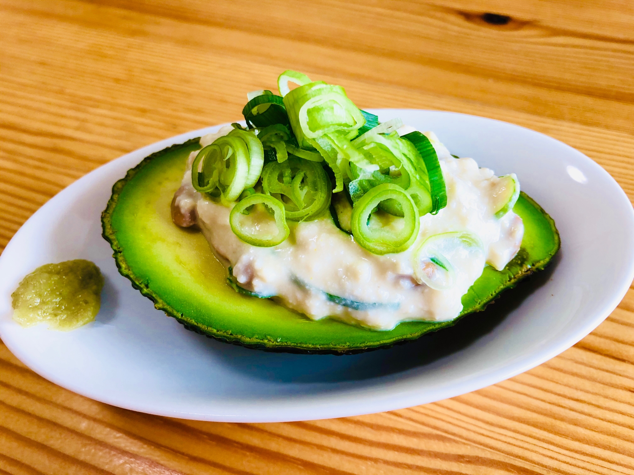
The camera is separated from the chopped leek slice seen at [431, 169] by 5.8 inches.
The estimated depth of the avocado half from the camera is 5.8 inches.
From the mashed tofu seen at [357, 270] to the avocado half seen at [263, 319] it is 1.0 inches.
